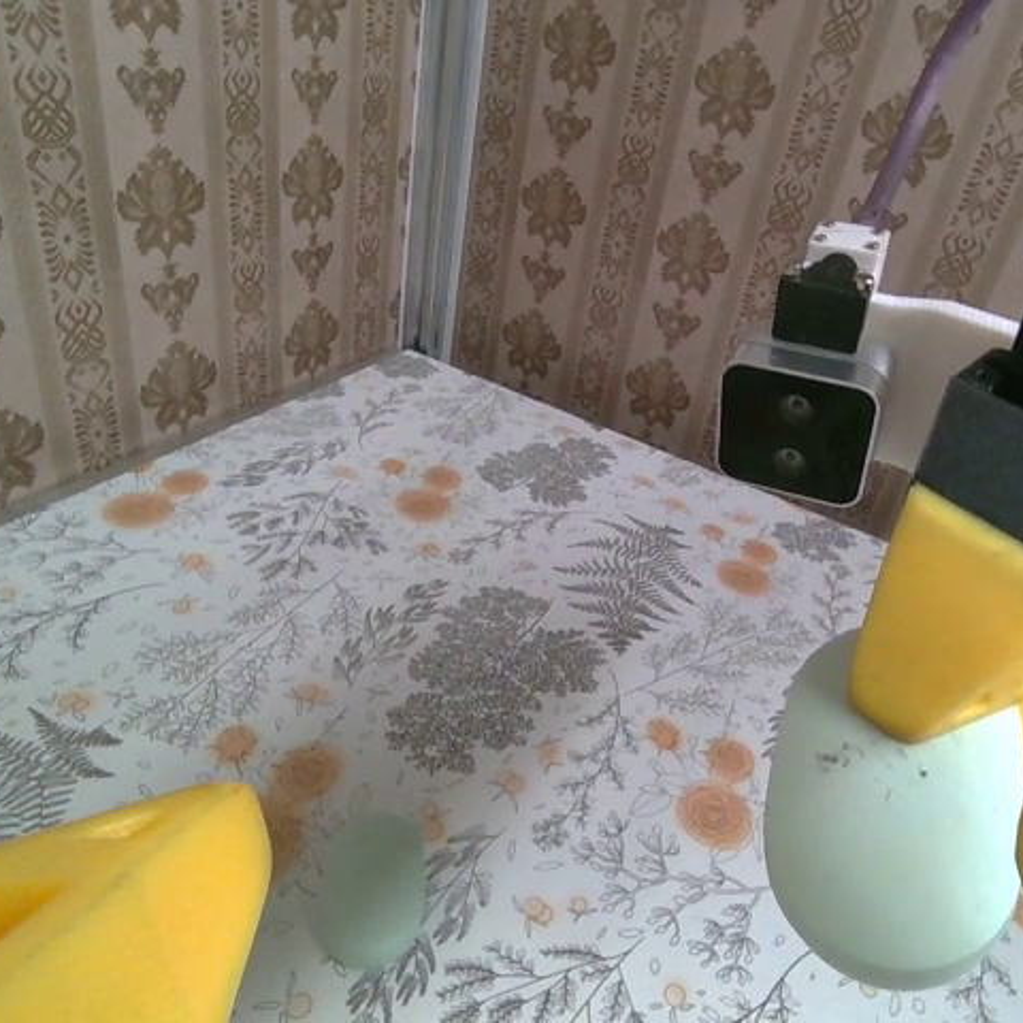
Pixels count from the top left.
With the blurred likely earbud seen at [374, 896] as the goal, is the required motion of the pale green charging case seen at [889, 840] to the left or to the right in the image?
left
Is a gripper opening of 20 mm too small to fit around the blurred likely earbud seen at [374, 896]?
yes
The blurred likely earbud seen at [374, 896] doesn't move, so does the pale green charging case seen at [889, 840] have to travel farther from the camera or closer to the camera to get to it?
farther
